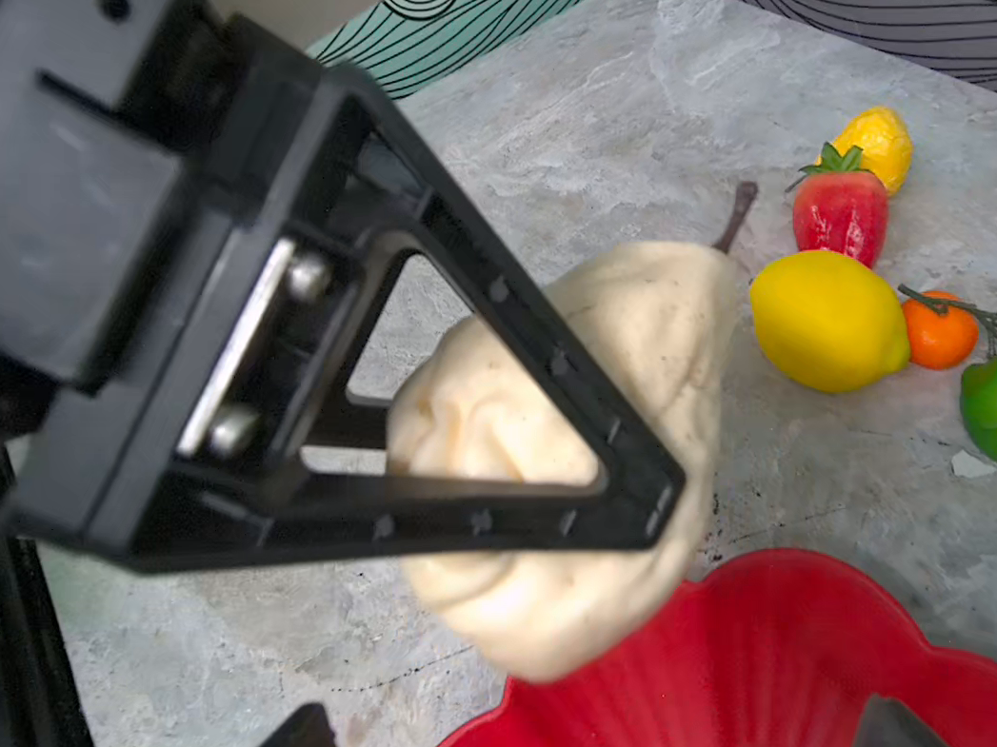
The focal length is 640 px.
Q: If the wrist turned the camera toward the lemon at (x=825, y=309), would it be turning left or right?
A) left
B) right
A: B
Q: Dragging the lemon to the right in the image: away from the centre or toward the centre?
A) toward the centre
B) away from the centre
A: B
